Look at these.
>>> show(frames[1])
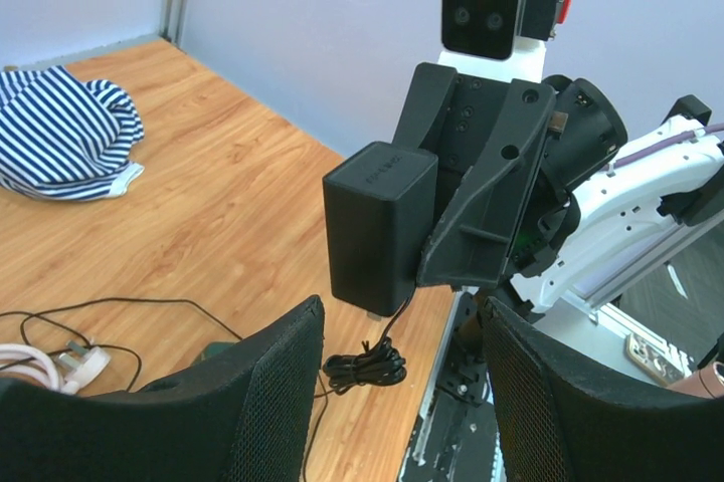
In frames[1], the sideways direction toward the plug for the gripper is left.
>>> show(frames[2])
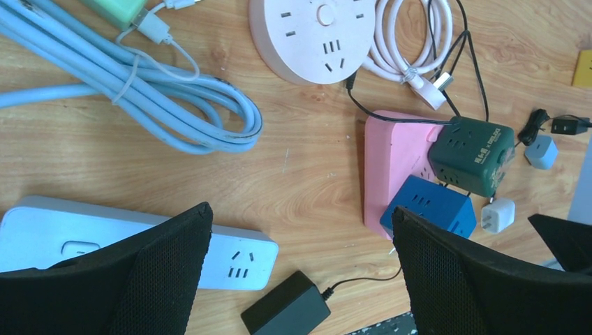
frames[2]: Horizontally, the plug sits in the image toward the right.
